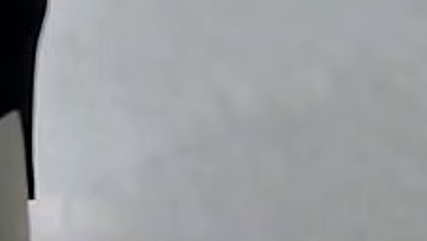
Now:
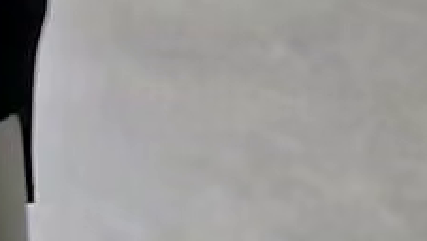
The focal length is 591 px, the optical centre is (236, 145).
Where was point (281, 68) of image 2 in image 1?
out of view
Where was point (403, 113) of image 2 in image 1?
out of view
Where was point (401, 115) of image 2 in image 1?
out of view
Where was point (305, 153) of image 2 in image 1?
[408, 69]
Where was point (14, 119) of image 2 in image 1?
on the gripper
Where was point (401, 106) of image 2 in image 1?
out of view
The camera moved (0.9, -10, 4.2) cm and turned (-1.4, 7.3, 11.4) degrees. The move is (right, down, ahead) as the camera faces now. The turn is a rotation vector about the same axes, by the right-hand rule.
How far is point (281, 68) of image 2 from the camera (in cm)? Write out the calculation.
Same point in image 1: out of view, so can't triangulate
Depth ≈ 47.6 cm
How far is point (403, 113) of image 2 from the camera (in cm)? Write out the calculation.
Same point in image 1: out of view, so can't triangulate
Depth ≈ 48.3 cm
